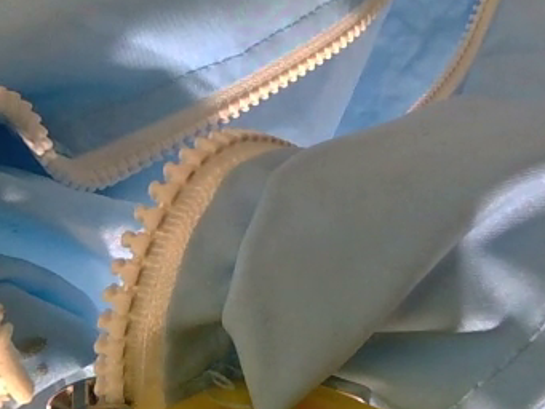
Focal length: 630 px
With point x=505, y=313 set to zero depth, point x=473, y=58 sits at 10.1 cm.
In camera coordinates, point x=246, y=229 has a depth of 9.1 cm.
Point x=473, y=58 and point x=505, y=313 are 12.6 cm apart.
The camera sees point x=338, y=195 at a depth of 9.2 cm.
